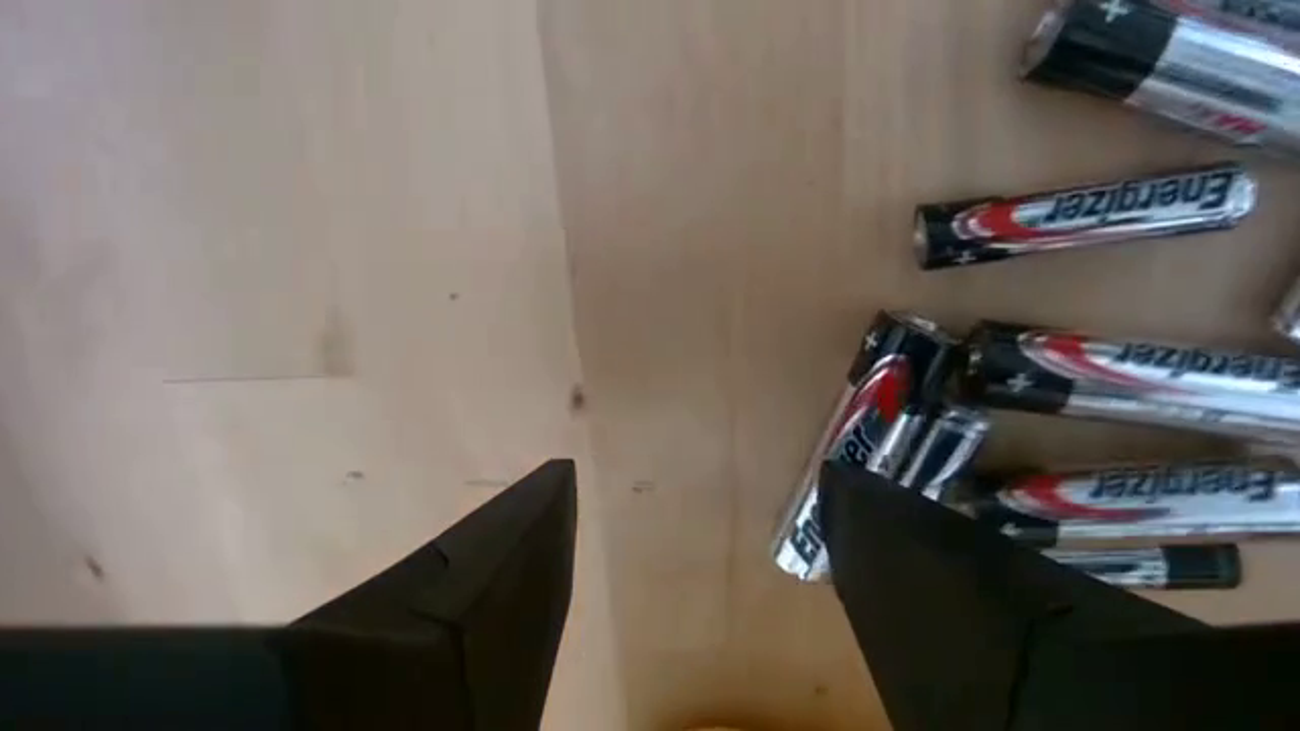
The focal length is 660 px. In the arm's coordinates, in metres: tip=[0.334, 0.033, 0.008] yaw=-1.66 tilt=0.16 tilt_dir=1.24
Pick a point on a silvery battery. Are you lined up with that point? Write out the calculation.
Silvery battery: at (864, 435)
Where the gripper would land: (721, 451)
Error right in the image ~ 0.024 m
Error up in the image ~ 0.007 m
Image right, in the arm's axes = (cos(yaw), sin(yaw)) = (cos(-1.66), sin(-1.66)) = (-0.089, -0.996)
Image up, in the arm's axes = (-sin(yaw), cos(yaw)) = (0.996, -0.089)
Move = error right * image right + error up * image up = 0.024 * (-0.089, -0.996) + 0.007 * (0.996, -0.089) = (0.005, -0.025) m
New position = tip + move = (0.334, 0.033) + (0.005, -0.025) = (0.339, 0.008) m
Distance to move = sqrt(0.005**2 + (-0.025)**2) = 0.025 m
Lined up (within 0.02 m)? 0.025 >= 0.02, so no
